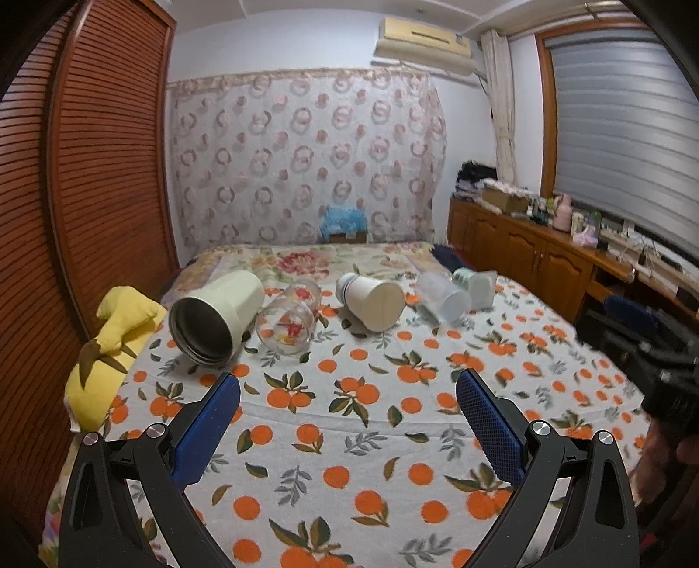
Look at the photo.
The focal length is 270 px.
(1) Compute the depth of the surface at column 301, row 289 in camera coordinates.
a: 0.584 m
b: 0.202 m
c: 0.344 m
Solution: c
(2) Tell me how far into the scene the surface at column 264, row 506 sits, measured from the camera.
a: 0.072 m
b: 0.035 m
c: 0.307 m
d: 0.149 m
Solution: d
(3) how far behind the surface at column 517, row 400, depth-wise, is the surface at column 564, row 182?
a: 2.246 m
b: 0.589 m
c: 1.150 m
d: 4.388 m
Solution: c
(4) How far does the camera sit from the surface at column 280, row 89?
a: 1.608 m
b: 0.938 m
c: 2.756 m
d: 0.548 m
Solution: a
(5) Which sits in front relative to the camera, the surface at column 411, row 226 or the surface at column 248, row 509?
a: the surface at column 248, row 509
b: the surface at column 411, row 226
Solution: a
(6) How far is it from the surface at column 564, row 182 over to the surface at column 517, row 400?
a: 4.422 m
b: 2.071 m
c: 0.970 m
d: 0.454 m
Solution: b
